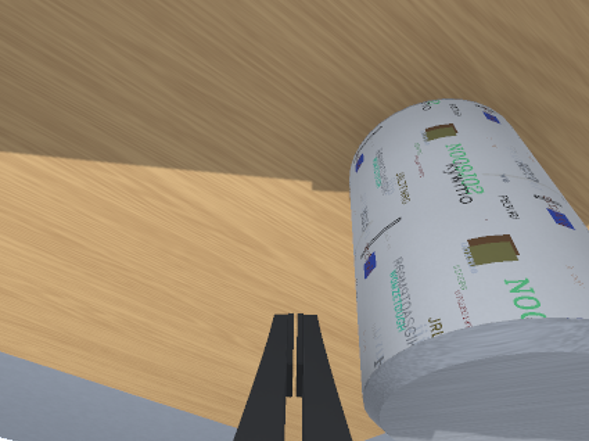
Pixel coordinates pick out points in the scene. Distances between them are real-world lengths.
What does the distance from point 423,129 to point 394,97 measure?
2.6 centimetres

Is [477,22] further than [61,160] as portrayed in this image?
No

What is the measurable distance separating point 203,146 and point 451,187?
4.48 inches

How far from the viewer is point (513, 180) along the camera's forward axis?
10.8cm

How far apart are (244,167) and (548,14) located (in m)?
0.132

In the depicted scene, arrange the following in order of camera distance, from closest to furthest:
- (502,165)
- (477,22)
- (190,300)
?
(502,165) → (477,22) → (190,300)

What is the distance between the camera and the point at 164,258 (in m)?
0.232

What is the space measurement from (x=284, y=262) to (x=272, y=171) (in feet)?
0.217

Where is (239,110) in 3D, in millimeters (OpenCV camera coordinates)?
(-24, -48, 163)

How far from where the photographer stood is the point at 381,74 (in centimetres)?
14.8

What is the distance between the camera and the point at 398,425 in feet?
0.335

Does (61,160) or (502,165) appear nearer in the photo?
(502,165)

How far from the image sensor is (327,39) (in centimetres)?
14.1

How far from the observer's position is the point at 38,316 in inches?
11.38

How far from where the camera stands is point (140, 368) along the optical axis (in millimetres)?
334

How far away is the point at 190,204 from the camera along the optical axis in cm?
20.1

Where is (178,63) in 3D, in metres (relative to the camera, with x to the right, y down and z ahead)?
(-0.047, -0.063, 0.151)

